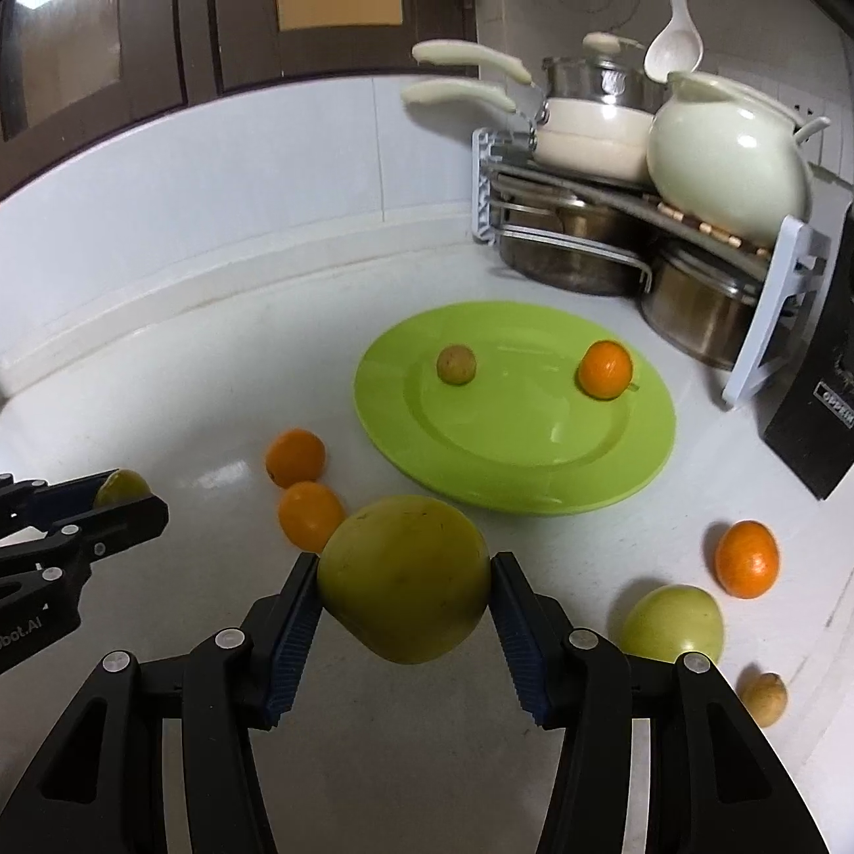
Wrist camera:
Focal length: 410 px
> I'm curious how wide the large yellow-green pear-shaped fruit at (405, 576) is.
4.5 cm
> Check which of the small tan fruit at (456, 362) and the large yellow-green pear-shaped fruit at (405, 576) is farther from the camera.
The small tan fruit
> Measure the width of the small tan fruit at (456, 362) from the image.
2.7 cm
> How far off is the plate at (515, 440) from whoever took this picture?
23.9 cm
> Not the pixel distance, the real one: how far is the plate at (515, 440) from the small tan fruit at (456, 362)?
6.7 cm
